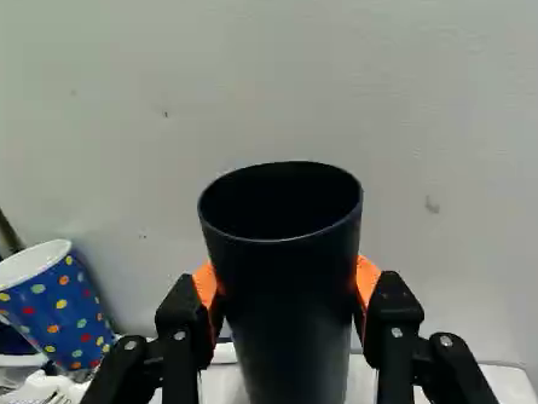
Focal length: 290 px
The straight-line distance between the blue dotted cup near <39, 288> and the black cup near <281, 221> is 10.7 inches.
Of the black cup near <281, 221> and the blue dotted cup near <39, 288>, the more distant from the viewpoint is the blue dotted cup.
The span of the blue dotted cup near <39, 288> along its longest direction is 6.0 inches.
